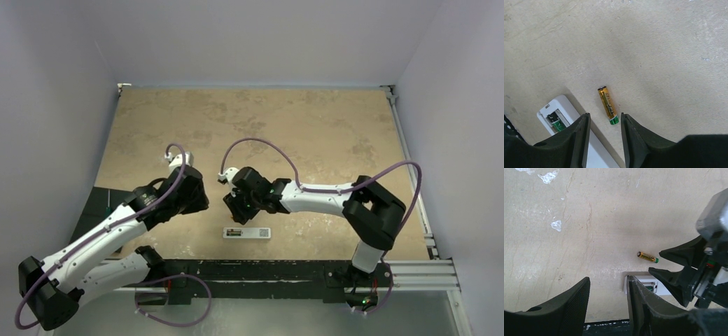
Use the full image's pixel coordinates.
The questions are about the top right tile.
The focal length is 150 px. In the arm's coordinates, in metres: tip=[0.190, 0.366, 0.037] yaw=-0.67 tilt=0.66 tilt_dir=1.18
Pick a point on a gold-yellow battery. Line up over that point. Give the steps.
Gold-yellow battery: at (608, 105)
Spot straight below the gripper: (609, 107)
Error right in the picture ≈ 0.000 m
Error up in the picture ≈ 0.002 m
Picture right, in the arm's axes = (cos(yaw), sin(yaw)) = (cos(-0.67), sin(-0.67)) = (0.784, -0.621)
Picture up, in the arm's axes = (-sin(yaw), cos(yaw)) = (0.621, 0.784)
Move = error right · picture right + error up · picture up = 0.000 · (0.784, -0.621) + 0.002 · (0.621, 0.784) = (0.001, 0.002) m
Goal = tip + move = (0.190, 0.366) + (0.001, 0.002) = (0.191, 0.368) m
Length of the move = √(0.001² + 0.002²) = 0.002 m
Already lined up (within 0.02 m)? 0.002 < 0.02, so yes
